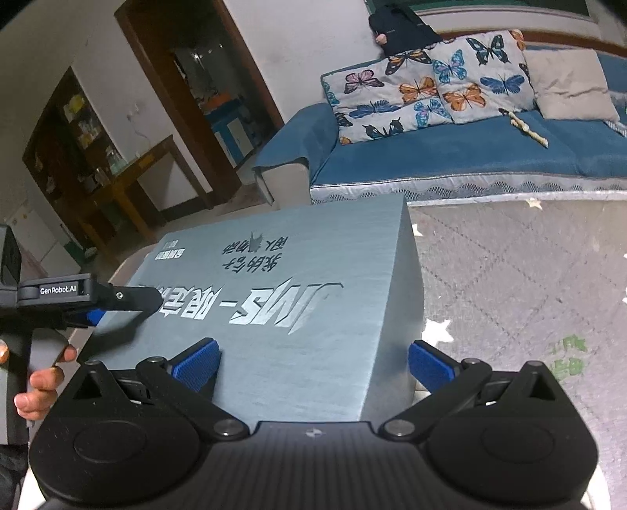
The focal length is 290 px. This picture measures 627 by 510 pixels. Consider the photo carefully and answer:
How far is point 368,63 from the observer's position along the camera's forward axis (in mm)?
1278

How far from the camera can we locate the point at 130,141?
213.8 centimetres

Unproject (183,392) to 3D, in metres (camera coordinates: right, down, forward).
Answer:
(-0.035, 0.033, 0.069)

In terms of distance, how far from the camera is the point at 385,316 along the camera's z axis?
0.390ft

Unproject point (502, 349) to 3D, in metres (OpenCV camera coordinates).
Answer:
(0.123, 0.052, 0.156)

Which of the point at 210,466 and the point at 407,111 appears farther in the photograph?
the point at 407,111

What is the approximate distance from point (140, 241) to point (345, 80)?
2572 mm

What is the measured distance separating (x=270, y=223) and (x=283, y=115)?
186.2 centimetres

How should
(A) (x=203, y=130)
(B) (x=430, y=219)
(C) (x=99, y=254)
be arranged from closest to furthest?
(B) (x=430, y=219) → (A) (x=203, y=130) → (C) (x=99, y=254)

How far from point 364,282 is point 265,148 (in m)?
1.18

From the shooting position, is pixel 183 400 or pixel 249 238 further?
pixel 249 238

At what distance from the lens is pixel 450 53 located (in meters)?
1.05

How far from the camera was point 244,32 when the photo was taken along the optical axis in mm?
1380

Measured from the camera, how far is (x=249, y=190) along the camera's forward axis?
2.43 meters

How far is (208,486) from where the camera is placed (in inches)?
1.48

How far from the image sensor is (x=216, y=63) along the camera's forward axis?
3.07m

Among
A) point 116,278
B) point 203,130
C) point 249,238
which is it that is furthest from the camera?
point 203,130

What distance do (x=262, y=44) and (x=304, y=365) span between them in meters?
1.99

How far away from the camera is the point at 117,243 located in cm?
315.2

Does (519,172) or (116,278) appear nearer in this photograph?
(116,278)

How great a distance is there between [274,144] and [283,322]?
1.18m

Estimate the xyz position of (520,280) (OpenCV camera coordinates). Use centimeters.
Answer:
(15.9, 0.9, 18.2)

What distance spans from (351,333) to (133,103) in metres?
2.74
